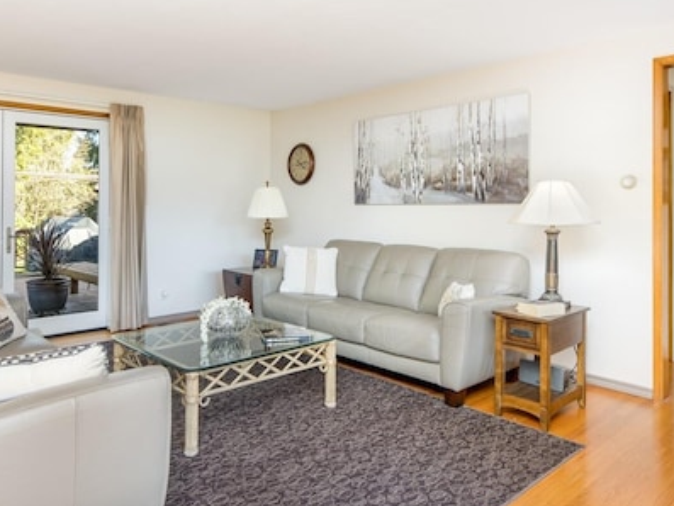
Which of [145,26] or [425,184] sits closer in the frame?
[145,26]

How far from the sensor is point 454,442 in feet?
8.78

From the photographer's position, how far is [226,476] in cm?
234

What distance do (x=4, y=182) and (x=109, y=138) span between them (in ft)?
3.20

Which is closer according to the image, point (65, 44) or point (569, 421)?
point (569, 421)

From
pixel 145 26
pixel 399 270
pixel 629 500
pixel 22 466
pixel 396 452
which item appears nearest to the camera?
pixel 22 466

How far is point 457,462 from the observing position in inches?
96.8

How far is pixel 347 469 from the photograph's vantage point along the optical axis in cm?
241

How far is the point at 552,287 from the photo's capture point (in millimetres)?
3230

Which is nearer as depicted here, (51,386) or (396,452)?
(51,386)

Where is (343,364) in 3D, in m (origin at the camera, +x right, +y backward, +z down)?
(0.05, -4.09, 0.85)

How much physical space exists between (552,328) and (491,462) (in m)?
0.86

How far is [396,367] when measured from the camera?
3511mm

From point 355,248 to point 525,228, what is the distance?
1.46m

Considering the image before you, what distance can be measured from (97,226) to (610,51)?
14.8 ft

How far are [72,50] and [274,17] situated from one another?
1.64 metres

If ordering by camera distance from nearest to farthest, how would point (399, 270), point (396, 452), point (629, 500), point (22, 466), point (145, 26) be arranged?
point (22, 466) < point (629, 500) < point (396, 452) < point (145, 26) < point (399, 270)

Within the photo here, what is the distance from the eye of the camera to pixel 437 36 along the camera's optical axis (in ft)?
11.3

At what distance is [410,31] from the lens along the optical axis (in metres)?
3.36

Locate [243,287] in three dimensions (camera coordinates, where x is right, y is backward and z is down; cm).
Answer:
(-90, -519, 34)

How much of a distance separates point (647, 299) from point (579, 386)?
0.73 meters

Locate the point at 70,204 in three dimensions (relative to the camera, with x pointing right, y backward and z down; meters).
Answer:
(-2.46, -5.00, -0.45)

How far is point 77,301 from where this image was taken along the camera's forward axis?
5.10 metres
